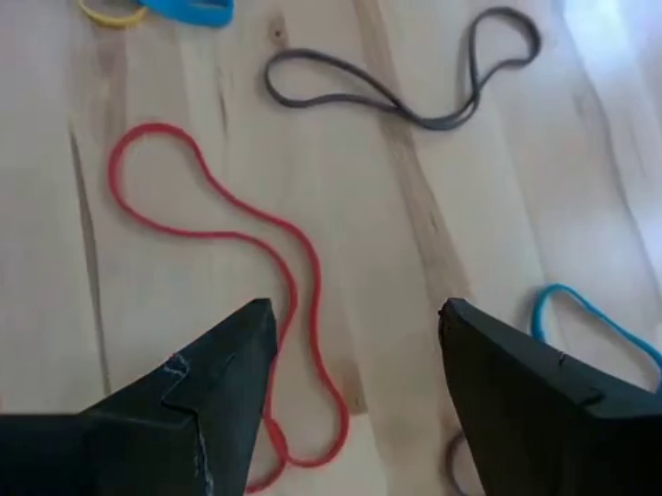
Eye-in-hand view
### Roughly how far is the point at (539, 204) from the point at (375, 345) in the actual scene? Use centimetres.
9.7 cm

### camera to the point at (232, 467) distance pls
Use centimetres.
7.3 cm

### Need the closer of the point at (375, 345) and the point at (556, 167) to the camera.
the point at (375, 345)

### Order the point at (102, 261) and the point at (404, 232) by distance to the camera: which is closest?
the point at (102, 261)

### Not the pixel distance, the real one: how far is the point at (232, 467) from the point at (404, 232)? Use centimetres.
12.4 cm

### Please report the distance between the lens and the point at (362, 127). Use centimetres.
18.5 cm

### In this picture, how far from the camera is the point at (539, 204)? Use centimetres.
19.8 cm

